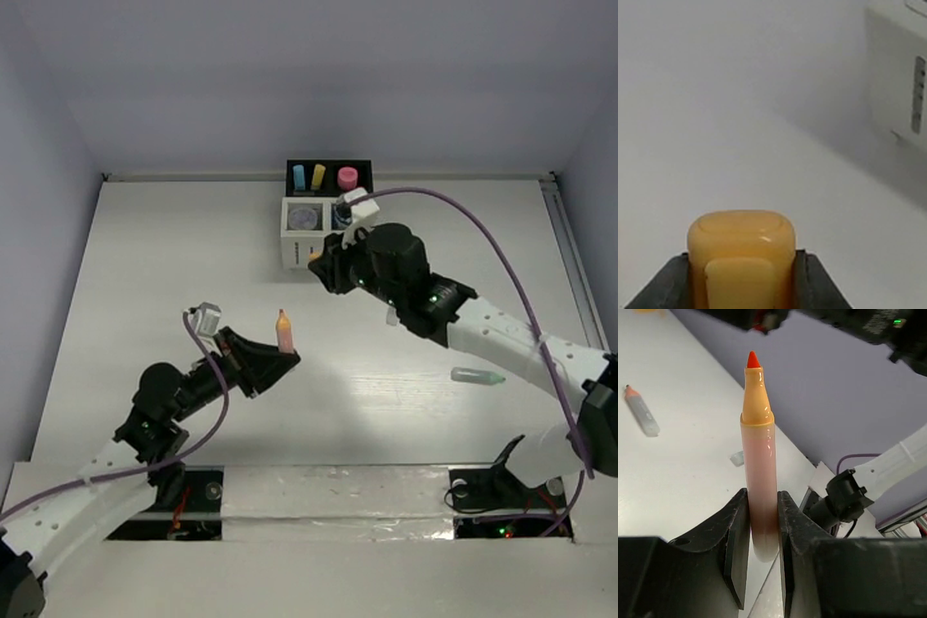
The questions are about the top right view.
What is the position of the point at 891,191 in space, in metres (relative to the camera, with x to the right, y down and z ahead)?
(0.073, 0.023, 0.392)

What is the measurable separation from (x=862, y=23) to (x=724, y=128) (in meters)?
0.12

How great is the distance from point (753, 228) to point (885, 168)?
27.4 cm

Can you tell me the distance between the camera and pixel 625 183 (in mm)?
427

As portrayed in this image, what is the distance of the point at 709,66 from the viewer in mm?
454

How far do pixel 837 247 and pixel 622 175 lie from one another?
156 millimetres

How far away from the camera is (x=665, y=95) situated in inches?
17.75

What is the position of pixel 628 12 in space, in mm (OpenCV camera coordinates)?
(-110, -108, 488)

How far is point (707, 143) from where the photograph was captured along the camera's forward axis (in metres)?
0.43

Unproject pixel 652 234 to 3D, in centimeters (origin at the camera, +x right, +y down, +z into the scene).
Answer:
(-7.8, 5.2, 40.8)

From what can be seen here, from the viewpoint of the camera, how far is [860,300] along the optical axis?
0.37 metres

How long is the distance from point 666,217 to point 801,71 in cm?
13.5

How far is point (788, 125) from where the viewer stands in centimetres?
42.3

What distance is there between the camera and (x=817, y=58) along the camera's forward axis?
1.447 ft

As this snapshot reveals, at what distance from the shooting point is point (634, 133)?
0.44m

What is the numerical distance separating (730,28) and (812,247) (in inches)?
6.96

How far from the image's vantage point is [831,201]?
39.6cm

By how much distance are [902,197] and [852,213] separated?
1.26 inches
